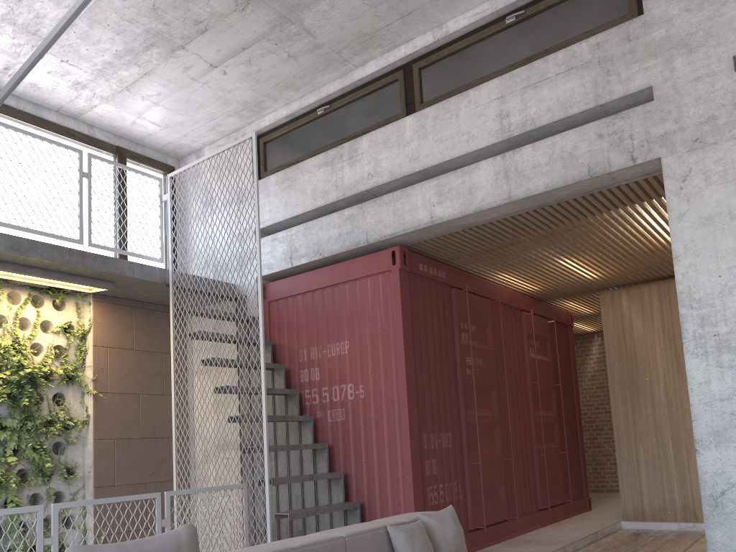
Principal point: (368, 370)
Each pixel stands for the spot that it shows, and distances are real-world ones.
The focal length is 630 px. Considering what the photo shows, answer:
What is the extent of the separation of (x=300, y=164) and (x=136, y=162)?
2.29 m

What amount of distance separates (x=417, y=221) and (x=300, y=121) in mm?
2162

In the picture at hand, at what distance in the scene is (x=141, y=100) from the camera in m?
6.82

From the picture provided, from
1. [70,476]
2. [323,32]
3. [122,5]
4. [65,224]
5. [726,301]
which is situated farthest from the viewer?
[65,224]

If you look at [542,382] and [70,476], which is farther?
[542,382]

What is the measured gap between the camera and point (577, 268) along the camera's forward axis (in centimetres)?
761

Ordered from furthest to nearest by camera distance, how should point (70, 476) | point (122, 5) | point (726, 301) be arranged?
point (70, 476) → point (122, 5) → point (726, 301)

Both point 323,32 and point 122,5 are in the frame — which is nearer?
point 122,5

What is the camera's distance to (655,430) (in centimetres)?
816

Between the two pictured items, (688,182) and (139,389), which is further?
(139,389)

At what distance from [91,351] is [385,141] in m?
3.80

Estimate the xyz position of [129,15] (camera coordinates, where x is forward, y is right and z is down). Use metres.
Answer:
(5.51, -2.08, -3.11)

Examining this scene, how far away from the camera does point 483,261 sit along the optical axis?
278 inches

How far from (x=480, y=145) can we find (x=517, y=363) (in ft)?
11.1

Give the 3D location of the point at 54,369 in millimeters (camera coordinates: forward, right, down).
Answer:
(6508, -3232, -20)

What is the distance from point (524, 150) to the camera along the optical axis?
208 inches

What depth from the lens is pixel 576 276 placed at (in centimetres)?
799

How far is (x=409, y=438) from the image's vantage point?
5931 millimetres

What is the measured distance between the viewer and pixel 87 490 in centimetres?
667

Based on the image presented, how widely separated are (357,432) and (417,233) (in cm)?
204

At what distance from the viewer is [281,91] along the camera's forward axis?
6.81 m

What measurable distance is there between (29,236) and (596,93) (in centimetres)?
562

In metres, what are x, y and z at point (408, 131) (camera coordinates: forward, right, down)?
(6.03, 0.39, -2.29)
